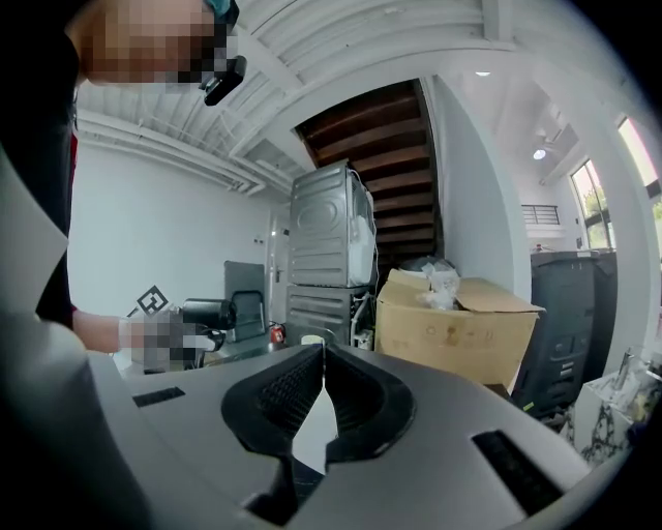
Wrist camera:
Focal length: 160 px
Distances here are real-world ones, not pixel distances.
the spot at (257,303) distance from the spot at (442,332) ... 8 feet
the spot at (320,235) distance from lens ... 3 feet
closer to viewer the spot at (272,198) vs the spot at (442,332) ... the spot at (442,332)
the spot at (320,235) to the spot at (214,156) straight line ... 6 feet
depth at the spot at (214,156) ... 5 feet
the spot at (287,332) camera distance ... 4 feet
